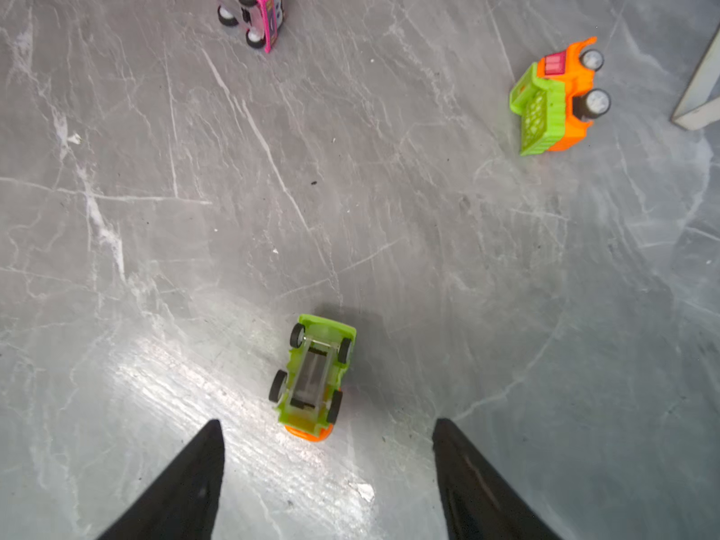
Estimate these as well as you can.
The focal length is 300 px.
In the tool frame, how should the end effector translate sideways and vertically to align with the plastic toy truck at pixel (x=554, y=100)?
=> 11.7 centimeters right, 8.6 centimeters up.
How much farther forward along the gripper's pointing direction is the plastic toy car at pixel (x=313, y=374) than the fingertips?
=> 4.0 centimeters.
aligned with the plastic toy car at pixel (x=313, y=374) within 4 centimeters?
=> Yes.
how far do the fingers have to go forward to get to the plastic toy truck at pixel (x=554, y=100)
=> 10.9 centimeters.
